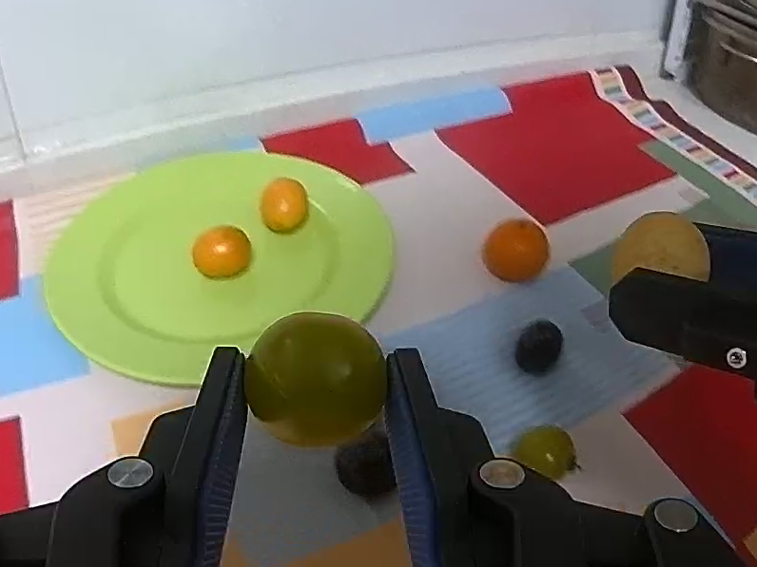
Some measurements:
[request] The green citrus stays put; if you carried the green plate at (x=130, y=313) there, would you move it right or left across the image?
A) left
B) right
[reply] B
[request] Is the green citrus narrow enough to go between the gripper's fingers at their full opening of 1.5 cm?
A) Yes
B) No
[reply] B
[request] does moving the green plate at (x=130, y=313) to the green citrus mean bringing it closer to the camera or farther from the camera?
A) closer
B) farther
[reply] A
